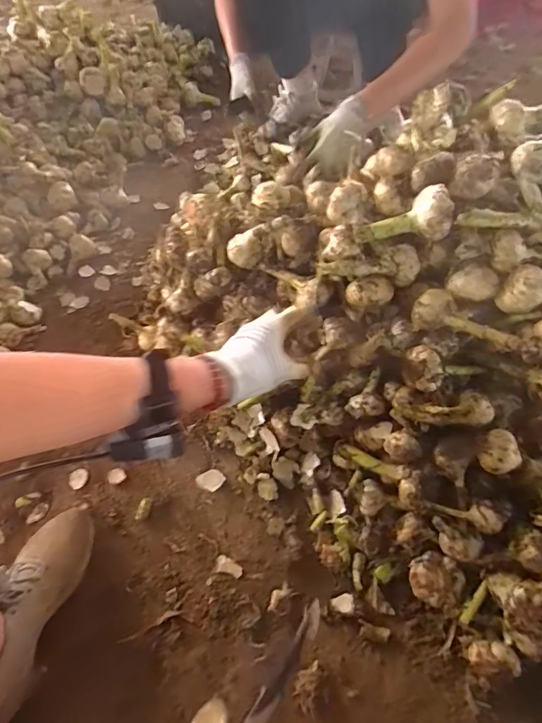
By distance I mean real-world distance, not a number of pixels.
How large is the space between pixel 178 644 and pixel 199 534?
5.25 inches

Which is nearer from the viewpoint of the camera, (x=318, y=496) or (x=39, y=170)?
(x=318, y=496)

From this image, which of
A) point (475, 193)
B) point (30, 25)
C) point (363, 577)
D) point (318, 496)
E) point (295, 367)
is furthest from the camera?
point (30, 25)

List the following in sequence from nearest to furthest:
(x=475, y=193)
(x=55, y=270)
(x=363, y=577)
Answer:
1. (x=475, y=193)
2. (x=363, y=577)
3. (x=55, y=270)

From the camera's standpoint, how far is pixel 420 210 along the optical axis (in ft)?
1.622

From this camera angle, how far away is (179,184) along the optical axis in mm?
1020

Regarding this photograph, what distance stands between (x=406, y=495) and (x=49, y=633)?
0.531m

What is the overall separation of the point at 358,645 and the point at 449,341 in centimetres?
39.2

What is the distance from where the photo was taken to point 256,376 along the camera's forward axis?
1.296 ft

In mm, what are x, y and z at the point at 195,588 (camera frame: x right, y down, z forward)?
(-104, 310, 566)

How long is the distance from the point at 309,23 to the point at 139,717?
144.5 cm

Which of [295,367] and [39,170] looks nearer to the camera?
[295,367]

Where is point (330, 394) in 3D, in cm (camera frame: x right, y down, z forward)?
(8.2, 4.5, 57.3)

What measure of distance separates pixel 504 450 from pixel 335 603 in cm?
29.0

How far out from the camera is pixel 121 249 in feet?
3.014

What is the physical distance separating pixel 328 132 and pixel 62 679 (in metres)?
0.949

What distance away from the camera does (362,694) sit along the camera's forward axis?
497mm

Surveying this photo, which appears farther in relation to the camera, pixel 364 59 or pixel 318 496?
pixel 364 59

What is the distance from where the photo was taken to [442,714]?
19.00 inches

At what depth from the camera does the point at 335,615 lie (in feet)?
1.755

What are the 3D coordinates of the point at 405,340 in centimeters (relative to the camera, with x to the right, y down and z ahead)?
(16.9, -2.6, 52.2)

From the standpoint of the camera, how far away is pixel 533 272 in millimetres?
474

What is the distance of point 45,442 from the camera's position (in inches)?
12.76
